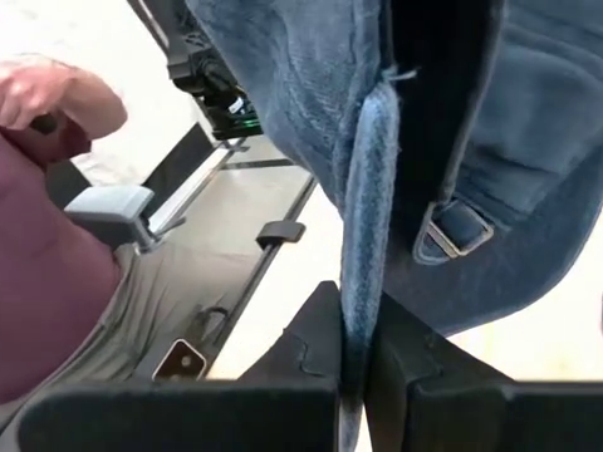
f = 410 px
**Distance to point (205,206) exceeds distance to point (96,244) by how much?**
around 146.7 cm

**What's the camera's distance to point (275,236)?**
around 47.4 cm

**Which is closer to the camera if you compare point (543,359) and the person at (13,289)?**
point (543,359)

